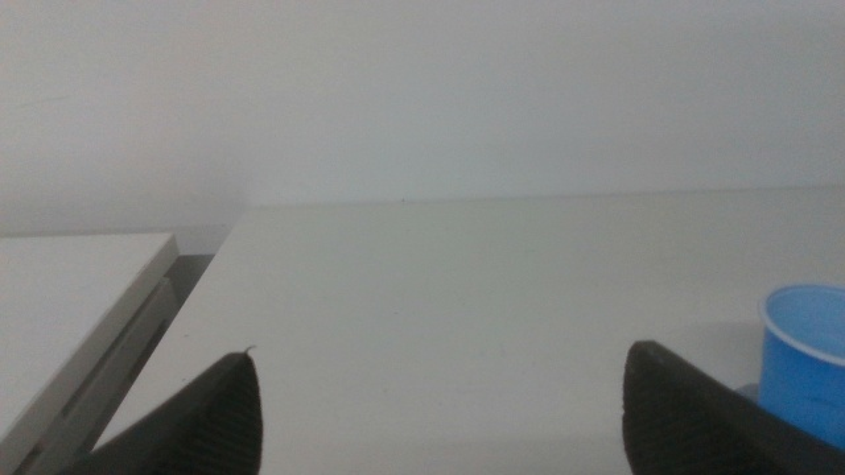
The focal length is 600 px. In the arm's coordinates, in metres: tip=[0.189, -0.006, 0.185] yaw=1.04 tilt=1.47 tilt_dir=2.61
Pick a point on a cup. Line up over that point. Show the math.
Cup: at (806, 359)
Going straight down, the gripper lands: below the picture
Gap right in the picture ≈ 0.171 m
Gap up in the picture ≈ 0.124 m
Picture right, in the arm's axes = (cos(yaw), sin(yaw)) = (cos(1.04), sin(1.04)) = (0.506, 0.862)
Picture up, in the arm's axes = (-sin(yaw), cos(yaw)) = (-0.862, 0.506)
Move = gap right × picture right + gap up × picture up = 0.171 × (0.506, 0.862) + 0.124 × (-0.862, 0.506) = (-0.020, 0.210) m
Goal = tip + move = (0.189, -0.006) + (-0.020, 0.210) = (0.169, 0.204) m
Distance to move = √((-0.020)² + 0.210²) = 0.211 m
Already lined up (within 0.02 m)? 0.211 ≥ 0.02, so no
